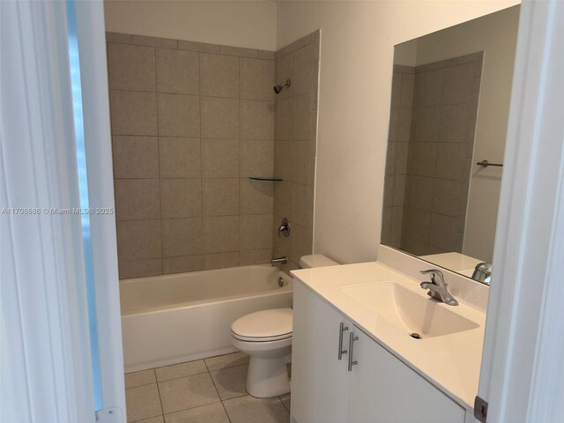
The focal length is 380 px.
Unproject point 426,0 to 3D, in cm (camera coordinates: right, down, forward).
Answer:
(62, -90, 162)

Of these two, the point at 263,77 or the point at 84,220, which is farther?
the point at 263,77

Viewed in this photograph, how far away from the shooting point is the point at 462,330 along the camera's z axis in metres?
1.37

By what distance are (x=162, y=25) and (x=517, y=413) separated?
9.91ft

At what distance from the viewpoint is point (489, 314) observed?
0.74m

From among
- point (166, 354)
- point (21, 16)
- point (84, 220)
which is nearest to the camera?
point (21, 16)

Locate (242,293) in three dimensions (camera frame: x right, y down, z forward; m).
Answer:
(-0.35, 0.72, 3.38)

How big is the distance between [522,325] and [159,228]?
2766 mm

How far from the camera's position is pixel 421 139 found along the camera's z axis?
1.78 m

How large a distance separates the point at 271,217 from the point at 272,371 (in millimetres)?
1451

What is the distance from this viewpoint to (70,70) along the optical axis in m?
0.43

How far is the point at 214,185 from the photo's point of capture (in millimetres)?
3168

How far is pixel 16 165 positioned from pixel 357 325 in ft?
3.85

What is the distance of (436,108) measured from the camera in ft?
5.54

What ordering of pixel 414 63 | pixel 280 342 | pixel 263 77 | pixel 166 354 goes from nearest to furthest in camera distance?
pixel 414 63 → pixel 280 342 → pixel 166 354 → pixel 263 77

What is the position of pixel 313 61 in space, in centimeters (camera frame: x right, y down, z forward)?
(21, -100, 254)

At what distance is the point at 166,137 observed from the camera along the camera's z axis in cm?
295

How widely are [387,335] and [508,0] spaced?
1206 millimetres

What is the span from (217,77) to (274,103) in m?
0.52

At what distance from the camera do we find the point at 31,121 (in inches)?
15.4

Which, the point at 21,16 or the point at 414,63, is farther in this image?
the point at 414,63

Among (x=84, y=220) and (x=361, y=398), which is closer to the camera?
(x=84, y=220)

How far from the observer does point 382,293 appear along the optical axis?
170 centimetres
